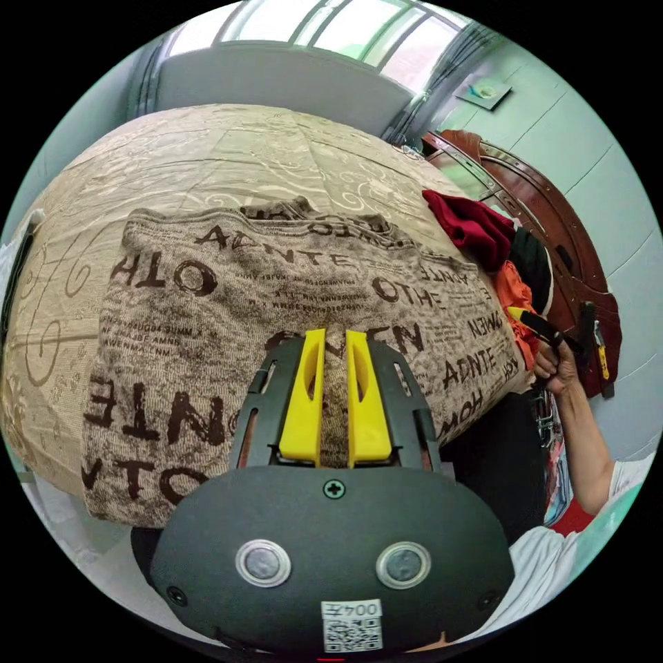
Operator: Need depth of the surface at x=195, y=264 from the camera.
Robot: About 146 millimetres
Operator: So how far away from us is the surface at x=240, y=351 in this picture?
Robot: About 145 millimetres
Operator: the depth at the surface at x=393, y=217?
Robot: About 424 millimetres
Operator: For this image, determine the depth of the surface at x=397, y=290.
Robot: About 241 millimetres
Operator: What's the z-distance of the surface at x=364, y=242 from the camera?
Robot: About 279 millimetres
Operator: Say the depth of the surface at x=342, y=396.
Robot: About 149 millimetres
